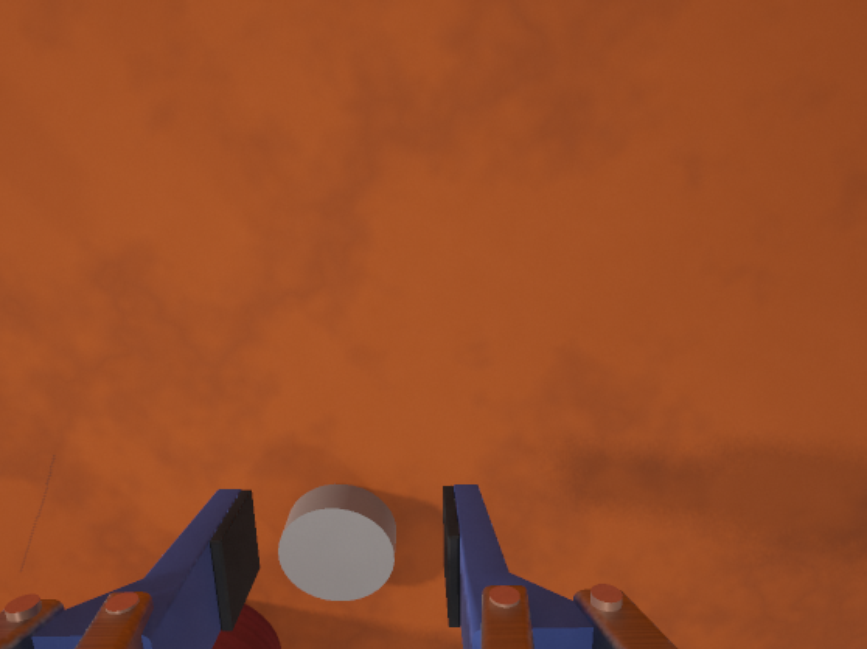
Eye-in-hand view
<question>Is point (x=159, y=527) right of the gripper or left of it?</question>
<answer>Left</answer>
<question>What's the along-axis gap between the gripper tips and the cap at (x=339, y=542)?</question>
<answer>About 4.6 centimetres</answer>
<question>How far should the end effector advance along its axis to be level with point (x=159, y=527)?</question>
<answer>About 6.1 centimetres</answer>
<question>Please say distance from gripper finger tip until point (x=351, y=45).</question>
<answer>About 11.5 centimetres</answer>
